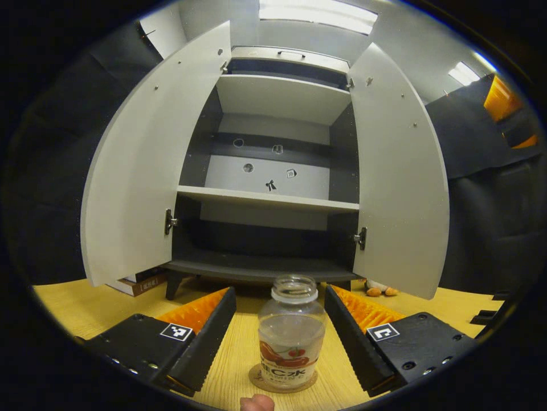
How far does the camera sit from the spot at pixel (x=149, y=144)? Roughly 21.6 centimeters.
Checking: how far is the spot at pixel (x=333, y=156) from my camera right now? I'd say 63.3 centimeters.
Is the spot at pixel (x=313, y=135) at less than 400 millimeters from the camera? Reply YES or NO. NO
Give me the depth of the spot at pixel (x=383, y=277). 28.1 centimeters or so.
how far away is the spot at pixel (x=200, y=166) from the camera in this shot Maybe 51.3 centimeters.
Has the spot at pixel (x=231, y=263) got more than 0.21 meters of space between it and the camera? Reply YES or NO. YES
